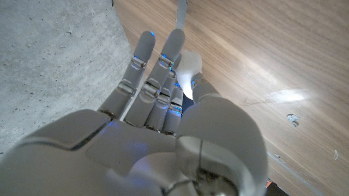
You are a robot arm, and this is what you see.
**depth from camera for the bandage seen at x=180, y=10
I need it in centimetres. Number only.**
21.0

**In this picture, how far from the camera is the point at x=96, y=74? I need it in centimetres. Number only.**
46.0

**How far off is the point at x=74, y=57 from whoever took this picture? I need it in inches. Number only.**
13.7

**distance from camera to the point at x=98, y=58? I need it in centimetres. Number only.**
41.8

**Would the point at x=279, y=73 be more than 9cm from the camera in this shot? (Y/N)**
Y

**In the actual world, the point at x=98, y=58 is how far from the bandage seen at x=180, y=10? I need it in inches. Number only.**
13.4

